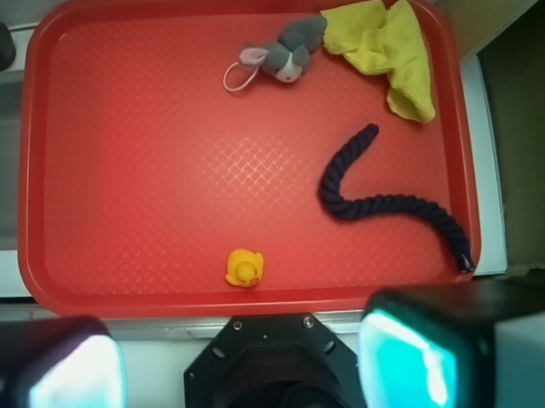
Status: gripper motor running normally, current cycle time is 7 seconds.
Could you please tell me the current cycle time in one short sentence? The current cycle time is 7 seconds.
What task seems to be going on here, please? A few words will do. Picking up small objects
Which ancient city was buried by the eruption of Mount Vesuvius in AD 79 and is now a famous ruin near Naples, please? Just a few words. The city of Pompeii
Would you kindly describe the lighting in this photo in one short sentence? The scene is fairly evenly lit, with a soft sheen near the middle of the red surface.
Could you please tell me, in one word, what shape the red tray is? Rectangular
How far is the spot at (372, 57) from where the picture was taken (cm)? Format: JSON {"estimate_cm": 31.7}
